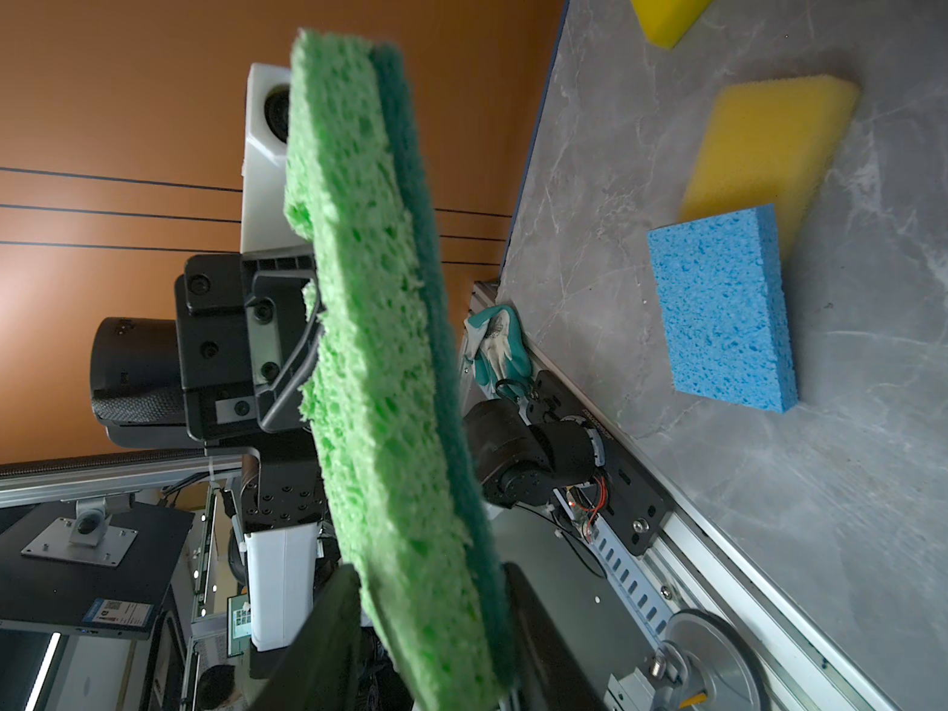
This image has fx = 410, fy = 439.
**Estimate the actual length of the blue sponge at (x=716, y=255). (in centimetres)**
11.9 cm

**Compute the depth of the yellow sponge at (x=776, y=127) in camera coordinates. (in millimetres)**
245 mm

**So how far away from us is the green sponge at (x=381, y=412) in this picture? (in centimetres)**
6.7 cm

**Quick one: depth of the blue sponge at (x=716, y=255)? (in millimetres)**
261 mm

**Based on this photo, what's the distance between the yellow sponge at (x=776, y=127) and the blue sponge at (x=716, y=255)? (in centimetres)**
7.5 cm

